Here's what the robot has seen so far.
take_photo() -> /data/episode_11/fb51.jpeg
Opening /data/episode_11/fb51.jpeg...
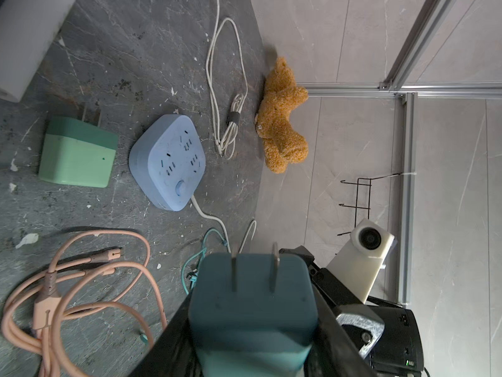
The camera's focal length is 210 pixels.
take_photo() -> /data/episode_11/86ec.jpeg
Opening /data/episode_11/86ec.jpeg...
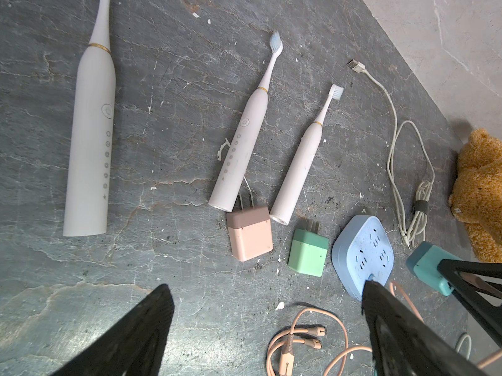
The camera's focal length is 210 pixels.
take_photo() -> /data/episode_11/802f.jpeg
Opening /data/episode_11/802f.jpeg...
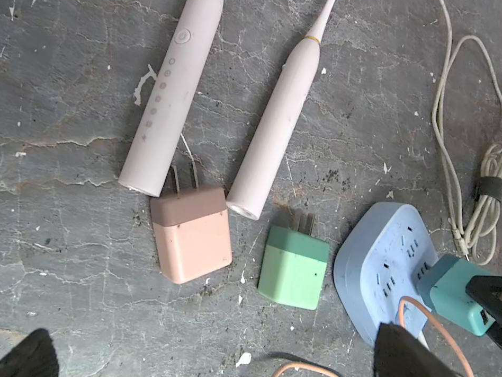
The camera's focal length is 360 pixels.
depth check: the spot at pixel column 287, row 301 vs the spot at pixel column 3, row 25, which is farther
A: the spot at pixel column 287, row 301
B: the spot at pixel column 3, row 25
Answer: A
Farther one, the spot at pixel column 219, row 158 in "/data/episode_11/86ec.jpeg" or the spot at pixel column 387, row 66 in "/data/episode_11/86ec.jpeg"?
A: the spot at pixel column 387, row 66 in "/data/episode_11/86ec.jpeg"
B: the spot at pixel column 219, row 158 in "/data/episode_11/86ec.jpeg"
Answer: A
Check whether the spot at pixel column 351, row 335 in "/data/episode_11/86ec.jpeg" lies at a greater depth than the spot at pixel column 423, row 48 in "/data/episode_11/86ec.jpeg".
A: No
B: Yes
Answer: A
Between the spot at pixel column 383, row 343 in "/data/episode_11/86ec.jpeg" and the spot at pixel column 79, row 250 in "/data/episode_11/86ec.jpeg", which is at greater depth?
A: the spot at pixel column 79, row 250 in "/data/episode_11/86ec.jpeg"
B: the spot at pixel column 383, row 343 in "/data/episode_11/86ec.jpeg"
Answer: A
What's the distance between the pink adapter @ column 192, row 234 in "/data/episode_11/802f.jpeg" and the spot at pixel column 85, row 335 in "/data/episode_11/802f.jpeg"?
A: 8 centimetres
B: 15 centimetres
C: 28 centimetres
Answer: A
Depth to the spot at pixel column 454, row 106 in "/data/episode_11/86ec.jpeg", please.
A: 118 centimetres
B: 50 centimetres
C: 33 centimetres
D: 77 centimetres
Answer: B
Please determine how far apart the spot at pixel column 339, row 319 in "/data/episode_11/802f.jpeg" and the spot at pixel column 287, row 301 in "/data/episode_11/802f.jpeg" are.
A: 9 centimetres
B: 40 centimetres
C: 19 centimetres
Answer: A
